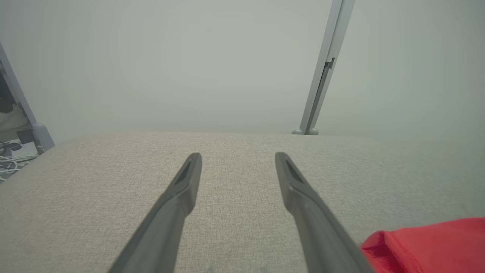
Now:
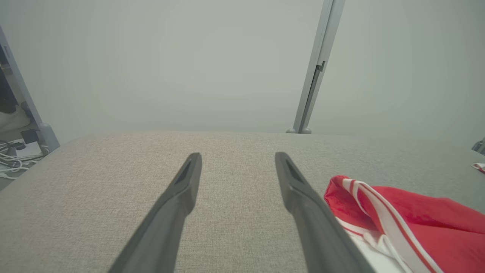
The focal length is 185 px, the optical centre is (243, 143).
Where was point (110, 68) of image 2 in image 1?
[106, 64]
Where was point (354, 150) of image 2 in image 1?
[372, 154]
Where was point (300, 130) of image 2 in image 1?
[306, 131]
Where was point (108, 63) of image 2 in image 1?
[105, 59]
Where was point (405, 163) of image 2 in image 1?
[428, 169]
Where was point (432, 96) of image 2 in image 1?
[446, 95]
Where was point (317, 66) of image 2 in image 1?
[326, 63]
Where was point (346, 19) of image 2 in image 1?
[358, 13]
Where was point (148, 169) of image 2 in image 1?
[143, 176]
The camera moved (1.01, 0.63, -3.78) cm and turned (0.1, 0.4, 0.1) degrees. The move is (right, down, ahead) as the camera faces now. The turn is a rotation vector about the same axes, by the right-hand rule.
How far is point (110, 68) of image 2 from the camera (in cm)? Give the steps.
Same point in image 1: (106, 64)
Lens distortion: small
With the camera's turn undone = (106, 64) rotated by (-0.1, -0.4, -0.1) degrees = (104, 64)
Disparity in x = 104 - 110 = -6 px, too small to triangulate
Estimated depth ~ 59.8 cm
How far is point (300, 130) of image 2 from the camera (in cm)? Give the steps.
Same point in image 1: (306, 131)
Lens distortion: small
With the camera's turn undone = (306, 131) rotated by (-0.1, -0.4, -0.1) degrees = (305, 131)
Disparity in x = 305 - 300 = 5 px, too small to triangulate
Estimated depth ~ 80.6 cm
